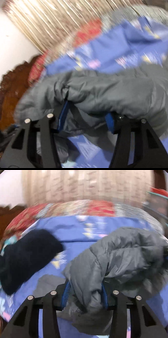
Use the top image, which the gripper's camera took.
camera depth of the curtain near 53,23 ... 94.5 centimetres.
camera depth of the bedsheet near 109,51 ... 41.4 centimetres.
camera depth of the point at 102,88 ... 9.3 centimetres.
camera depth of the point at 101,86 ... 9.3 centimetres.
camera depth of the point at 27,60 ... 112.5 centimetres.
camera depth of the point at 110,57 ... 41.8 centimetres.
